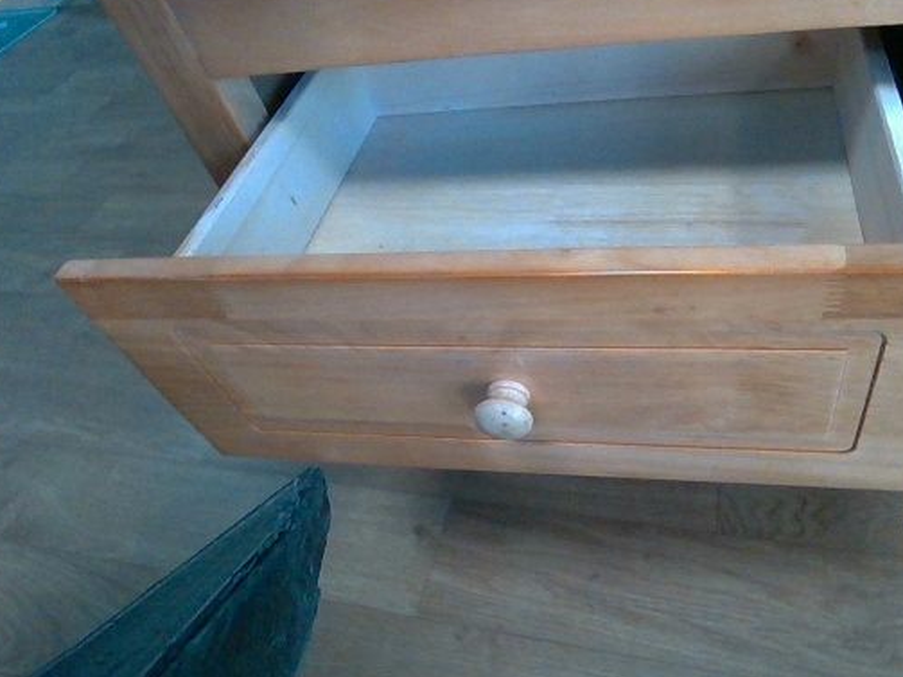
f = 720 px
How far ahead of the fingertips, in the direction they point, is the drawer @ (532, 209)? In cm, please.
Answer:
35.0 centimeters
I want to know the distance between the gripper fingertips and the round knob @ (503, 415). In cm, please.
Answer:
19.3 centimeters
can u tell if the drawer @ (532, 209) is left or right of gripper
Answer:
Left
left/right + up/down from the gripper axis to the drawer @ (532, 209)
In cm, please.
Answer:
2.0 centimeters left, 9.1 centimeters down
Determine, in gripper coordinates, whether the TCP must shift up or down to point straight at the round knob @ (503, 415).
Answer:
Down
